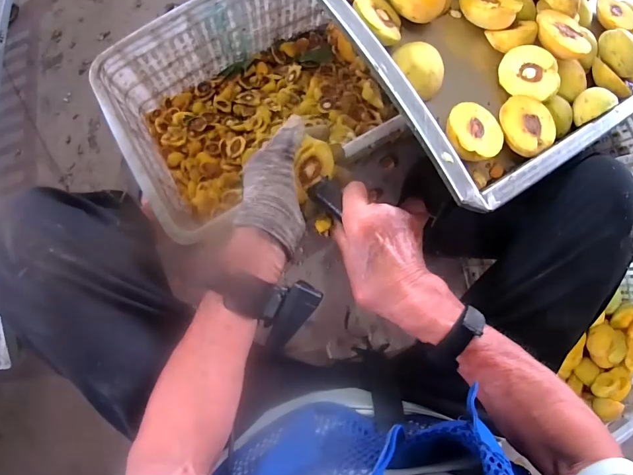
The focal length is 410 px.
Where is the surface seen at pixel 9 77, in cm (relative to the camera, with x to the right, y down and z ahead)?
(-81.7, -44.9, 79.7)

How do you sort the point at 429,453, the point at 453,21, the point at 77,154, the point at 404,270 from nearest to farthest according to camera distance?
1. the point at 429,453
2. the point at 404,270
3. the point at 453,21
4. the point at 77,154

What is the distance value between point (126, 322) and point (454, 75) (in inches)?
17.82

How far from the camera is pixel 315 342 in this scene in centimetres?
74.9

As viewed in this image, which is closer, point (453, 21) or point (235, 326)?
point (235, 326)

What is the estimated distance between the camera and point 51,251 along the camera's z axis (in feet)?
0.97

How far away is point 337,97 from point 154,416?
64.6 centimetres

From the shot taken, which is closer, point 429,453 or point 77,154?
point 429,453

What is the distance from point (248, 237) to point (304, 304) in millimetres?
82

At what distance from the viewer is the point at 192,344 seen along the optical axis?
0.34 m

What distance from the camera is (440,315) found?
0.35 metres

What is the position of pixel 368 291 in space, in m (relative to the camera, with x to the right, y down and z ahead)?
(0.049, 0.051, 0.377)

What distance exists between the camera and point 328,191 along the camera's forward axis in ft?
1.37

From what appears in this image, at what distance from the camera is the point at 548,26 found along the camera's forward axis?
0.39m

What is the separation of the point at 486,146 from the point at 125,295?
384mm

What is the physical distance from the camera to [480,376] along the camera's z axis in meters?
0.33

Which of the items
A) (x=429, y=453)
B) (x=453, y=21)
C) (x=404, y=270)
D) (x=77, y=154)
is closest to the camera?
(x=429, y=453)

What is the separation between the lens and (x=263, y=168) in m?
0.38

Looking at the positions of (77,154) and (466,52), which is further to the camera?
(77,154)

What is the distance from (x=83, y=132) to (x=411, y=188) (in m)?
0.73

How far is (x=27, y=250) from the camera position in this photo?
284 millimetres

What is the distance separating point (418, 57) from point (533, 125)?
0.15m

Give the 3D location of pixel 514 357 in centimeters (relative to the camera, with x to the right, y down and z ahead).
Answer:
(18.0, 10.6, 32.5)
